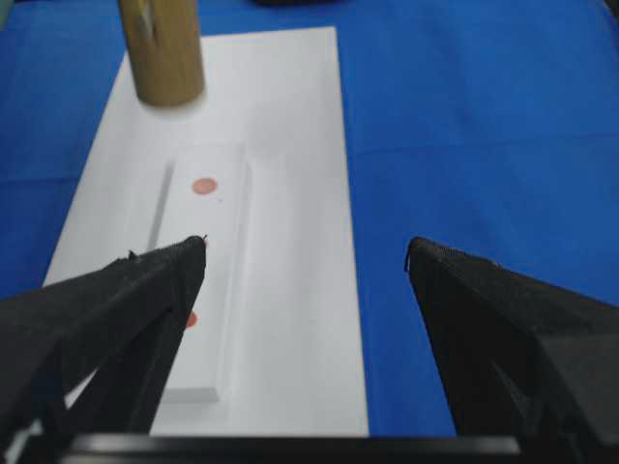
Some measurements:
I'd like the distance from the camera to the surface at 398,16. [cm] 66.4cm.
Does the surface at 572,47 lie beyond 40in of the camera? Nope
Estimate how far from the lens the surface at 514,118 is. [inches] I'd estimate 21.0in.
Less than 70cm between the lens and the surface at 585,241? Yep
